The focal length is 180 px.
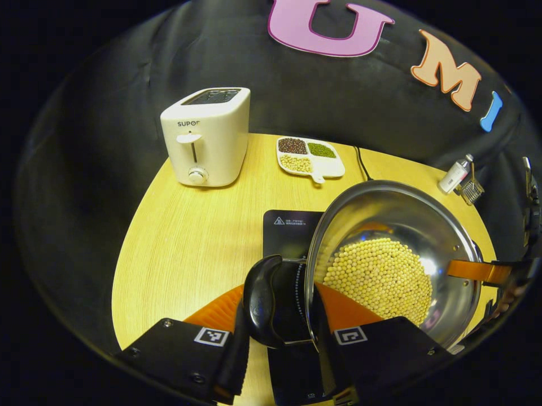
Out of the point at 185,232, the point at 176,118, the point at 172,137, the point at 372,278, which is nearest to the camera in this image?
the point at 372,278

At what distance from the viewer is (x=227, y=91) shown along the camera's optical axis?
303mm

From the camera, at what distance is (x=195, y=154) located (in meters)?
0.243

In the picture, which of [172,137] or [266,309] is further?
[172,137]

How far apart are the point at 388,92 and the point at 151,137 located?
2.202 feet

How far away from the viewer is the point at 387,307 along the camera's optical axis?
0.138 meters

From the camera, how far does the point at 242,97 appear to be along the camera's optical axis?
25.7cm

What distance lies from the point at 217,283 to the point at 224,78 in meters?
0.480

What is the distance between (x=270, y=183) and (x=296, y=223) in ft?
0.451

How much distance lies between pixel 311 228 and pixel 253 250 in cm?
8.8

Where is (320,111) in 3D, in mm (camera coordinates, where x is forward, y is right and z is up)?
(398, 125, 271)

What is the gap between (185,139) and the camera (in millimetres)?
215

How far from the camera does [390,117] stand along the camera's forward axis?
371 mm

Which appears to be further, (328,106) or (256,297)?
(328,106)

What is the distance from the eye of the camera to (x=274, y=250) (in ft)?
0.652

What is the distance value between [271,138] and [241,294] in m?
0.429

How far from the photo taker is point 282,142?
16.45 inches

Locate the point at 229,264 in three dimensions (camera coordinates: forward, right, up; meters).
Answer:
(0.225, -0.057, -0.094)

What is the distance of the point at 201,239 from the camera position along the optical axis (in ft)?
0.800

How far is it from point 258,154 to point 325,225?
310 mm

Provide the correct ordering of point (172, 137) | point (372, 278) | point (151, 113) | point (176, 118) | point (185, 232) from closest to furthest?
1. point (372, 278)
2. point (176, 118)
3. point (172, 137)
4. point (185, 232)
5. point (151, 113)

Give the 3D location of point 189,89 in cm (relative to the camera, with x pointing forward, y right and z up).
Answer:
(34.5, -21.6, 33.3)

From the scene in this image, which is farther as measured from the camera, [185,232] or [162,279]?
[185,232]
